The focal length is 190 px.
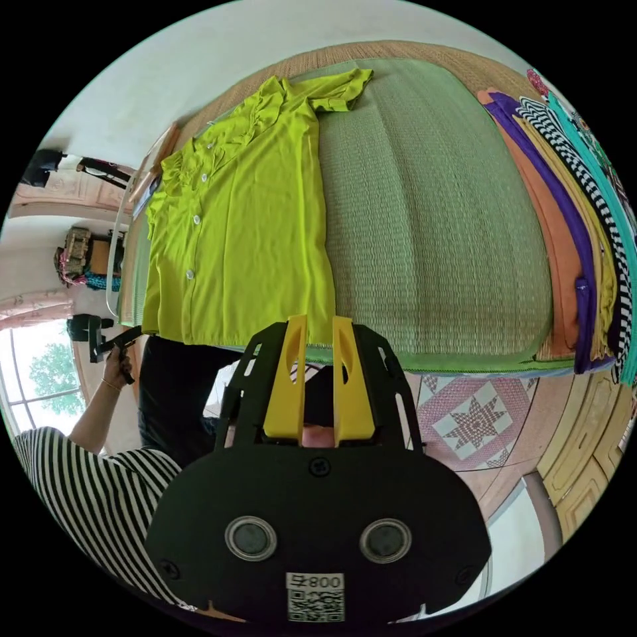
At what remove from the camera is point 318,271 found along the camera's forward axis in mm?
214

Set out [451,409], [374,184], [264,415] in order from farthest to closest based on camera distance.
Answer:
[451,409] → [374,184] → [264,415]

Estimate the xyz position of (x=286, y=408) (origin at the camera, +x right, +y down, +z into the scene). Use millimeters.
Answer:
(-13, 32, 67)

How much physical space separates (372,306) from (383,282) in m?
0.030

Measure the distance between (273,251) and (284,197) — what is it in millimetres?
87

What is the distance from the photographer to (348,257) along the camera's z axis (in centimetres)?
21.5

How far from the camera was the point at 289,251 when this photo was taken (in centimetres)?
22.9

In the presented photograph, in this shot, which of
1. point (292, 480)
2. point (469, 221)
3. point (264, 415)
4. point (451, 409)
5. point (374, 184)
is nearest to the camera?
point (292, 480)

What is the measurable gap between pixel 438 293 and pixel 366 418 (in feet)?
0.578

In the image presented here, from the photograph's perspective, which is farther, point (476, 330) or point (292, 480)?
point (476, 330)

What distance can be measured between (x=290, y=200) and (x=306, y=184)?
0.033 meters

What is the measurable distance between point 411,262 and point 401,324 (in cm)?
7.2

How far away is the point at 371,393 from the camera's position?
0.237 ft

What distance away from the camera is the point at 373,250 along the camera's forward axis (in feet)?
0.667

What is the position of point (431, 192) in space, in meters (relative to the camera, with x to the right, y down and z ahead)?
(0.136, -0.162, 0.170)

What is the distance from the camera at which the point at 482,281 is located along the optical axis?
0.158m

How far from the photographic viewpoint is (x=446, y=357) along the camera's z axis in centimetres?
17.9

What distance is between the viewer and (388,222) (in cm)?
19.4

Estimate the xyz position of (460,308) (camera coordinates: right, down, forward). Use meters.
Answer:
(0.154, -0.017, 0.171)

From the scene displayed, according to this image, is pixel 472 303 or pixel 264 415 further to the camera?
pixel 472 303

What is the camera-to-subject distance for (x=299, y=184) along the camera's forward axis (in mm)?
224

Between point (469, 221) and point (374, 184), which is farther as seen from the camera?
point (374, 184)

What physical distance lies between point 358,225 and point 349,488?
24.0 centimetres
